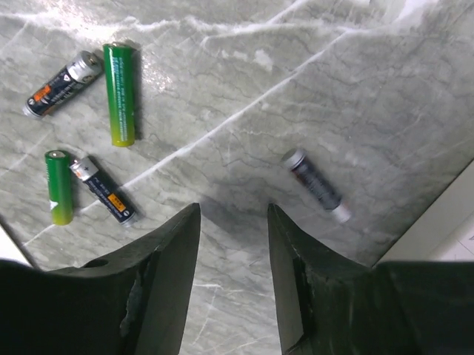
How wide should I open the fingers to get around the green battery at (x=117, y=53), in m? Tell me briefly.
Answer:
The true width of the green battery at (x=117, y=53) is 0.010m.
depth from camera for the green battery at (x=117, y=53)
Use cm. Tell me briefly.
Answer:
From the lens, the green battery at (x=117, y=53) is about 11.4cm away.
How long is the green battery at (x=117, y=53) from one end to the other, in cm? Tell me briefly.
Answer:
The object referred to as the green battery at (x=117, y=53) is roughly 4.3cm long.
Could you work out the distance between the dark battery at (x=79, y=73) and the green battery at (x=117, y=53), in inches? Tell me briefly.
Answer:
The dark battery at (x=79, y=73) and the green battery at (x=117, y=53) are 0.8in apart.
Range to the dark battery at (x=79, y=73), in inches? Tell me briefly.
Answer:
The range from the camera to the dark battery at (x=79, y=73) is 4.7in.
